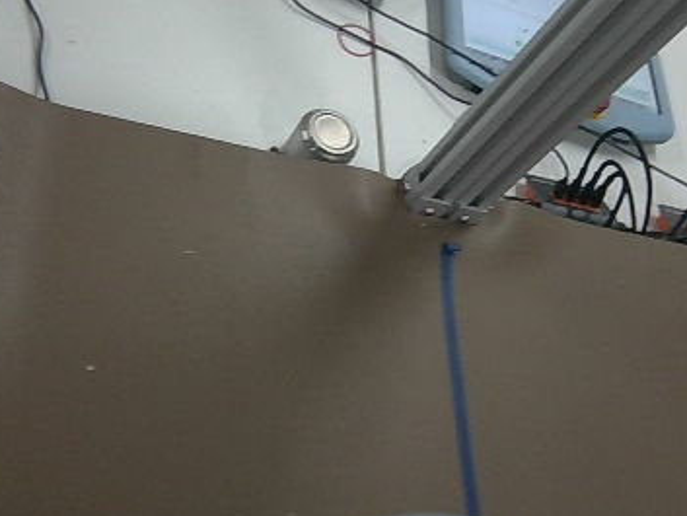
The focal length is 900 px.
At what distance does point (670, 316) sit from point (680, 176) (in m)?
0.318

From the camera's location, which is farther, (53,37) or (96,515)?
(53,37)

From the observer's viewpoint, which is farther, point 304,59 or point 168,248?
point 304,59

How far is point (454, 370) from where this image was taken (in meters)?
0.660

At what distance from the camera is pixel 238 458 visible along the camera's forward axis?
1.857 ft

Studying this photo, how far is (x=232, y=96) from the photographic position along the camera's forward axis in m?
0.830

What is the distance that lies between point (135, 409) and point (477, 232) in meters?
0.312

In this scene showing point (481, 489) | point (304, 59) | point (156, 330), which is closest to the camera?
point (156, 330)

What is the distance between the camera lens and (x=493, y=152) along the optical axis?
0.642 metres

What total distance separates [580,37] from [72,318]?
0.353m

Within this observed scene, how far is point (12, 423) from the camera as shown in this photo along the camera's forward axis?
522 mm

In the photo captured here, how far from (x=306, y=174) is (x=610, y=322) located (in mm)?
282

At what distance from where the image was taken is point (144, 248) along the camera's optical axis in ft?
1.975

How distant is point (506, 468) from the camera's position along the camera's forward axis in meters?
0.641

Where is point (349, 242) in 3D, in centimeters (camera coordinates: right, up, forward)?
(0.4, 1.2, 67.3)

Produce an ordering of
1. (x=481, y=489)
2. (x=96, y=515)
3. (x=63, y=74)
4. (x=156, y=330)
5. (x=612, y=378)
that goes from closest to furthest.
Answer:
1. (x=96, y=515)
2. (x=156, y=330)
3. (x=481, y=489)
4. (x=612, y=378)
5. (x=63, y=74)

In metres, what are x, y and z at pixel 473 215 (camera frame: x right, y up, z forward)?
(0.104, 0.034, 0.717)

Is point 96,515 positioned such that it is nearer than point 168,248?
Yes

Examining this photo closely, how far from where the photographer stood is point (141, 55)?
2.645 feet

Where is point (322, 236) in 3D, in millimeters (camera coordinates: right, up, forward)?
(-16, 16, 664)

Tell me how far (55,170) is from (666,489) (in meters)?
0.503

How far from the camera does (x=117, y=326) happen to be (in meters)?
0.571

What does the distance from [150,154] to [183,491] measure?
0.761ft
